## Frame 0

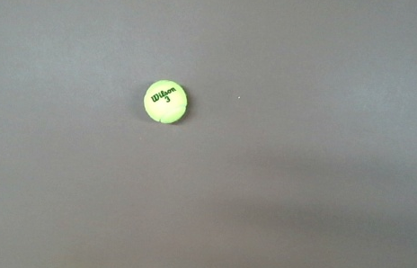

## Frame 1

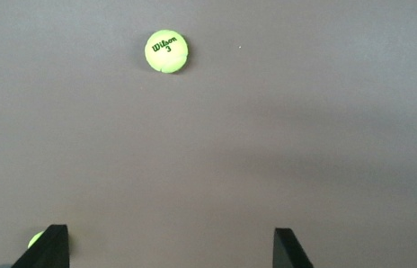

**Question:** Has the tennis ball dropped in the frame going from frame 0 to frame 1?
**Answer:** no

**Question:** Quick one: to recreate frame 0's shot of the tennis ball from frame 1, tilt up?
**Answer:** yes

